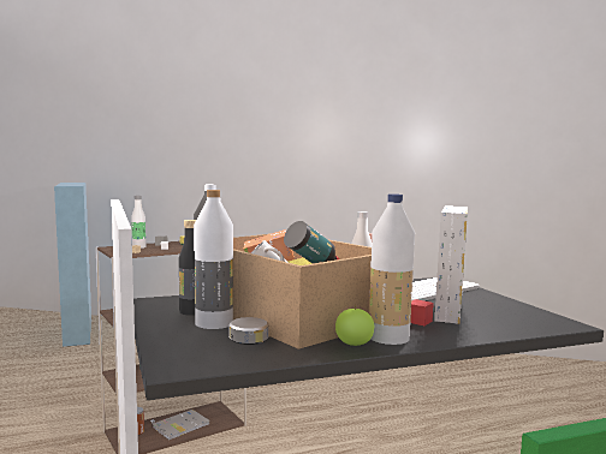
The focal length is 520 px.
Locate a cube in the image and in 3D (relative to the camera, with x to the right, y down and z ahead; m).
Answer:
(421, 312), at (0.276, 0.201, 1.233)

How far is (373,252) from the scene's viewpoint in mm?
1110

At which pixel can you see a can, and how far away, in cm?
[249,330], 106.6 cm

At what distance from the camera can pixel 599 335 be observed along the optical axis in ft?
4.063

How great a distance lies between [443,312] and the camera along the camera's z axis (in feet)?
4.141

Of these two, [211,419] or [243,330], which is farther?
[211,419]

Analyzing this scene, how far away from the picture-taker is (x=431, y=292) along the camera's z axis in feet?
4.857

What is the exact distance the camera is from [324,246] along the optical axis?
4.070ft

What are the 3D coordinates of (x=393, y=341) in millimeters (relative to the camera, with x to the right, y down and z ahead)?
(189, 241, 1101)

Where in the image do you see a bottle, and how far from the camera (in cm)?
(309,243), 120.9 cm

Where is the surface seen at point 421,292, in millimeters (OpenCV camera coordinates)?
(331, 185, 1482)

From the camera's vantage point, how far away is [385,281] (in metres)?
1.089

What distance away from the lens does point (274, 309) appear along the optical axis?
1108 millimetres

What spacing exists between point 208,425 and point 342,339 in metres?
1.660

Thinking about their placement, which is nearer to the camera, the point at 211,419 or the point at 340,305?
the point at 340,305

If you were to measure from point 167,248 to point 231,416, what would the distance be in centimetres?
94.0

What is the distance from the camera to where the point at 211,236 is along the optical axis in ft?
3.734

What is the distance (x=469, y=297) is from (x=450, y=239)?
34.2 centimetres

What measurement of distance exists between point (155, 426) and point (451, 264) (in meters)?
1.788

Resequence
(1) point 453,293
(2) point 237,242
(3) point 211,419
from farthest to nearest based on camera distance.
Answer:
(3) point 211,419
(2) point 237,242
(1) point 453,293
